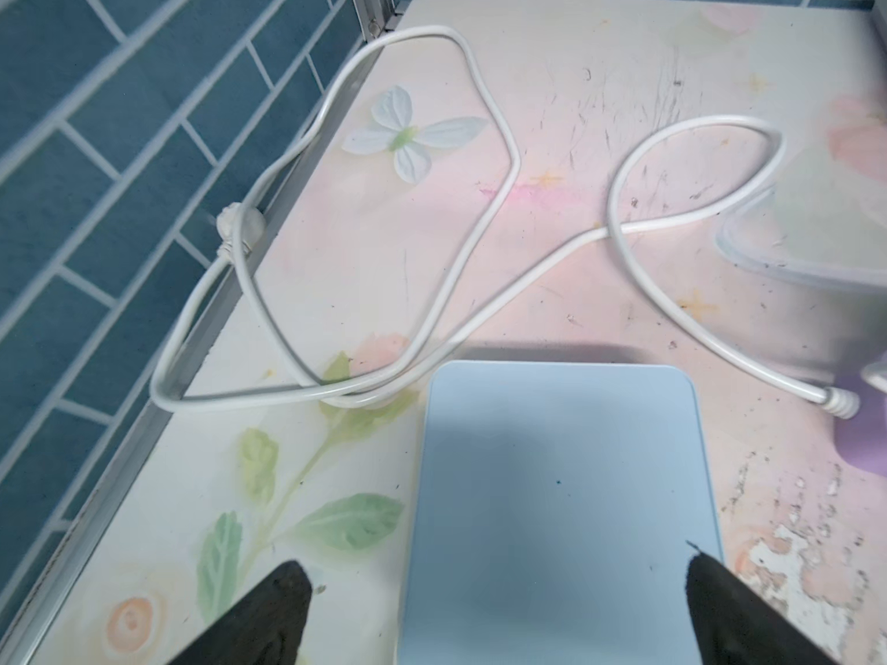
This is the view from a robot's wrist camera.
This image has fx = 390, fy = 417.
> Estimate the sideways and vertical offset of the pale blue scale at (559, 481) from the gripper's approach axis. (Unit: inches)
right: 1.1, then down: 1.5
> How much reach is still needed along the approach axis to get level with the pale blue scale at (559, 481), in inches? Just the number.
2.4
